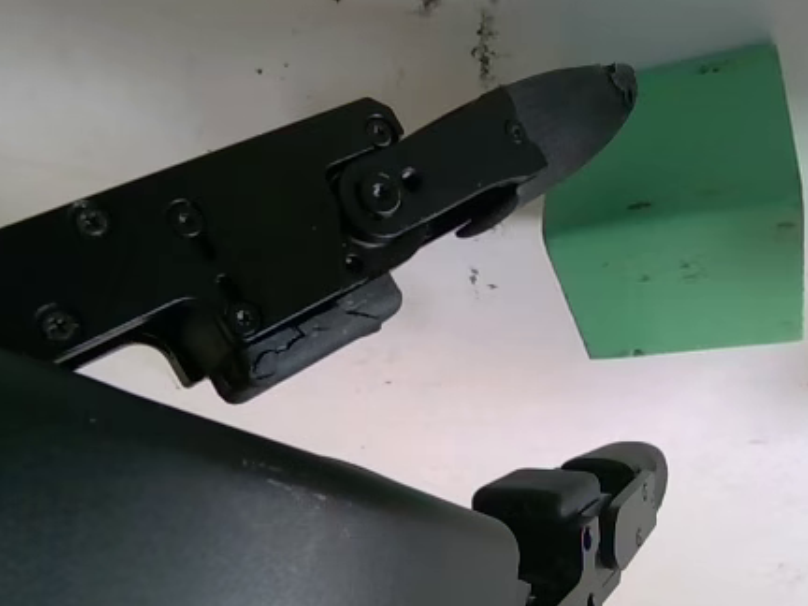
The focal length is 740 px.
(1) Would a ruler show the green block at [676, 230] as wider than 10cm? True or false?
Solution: False
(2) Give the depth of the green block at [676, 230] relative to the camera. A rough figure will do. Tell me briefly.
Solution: The green block at [676, 230] lies at roughly 13cm from the camera.
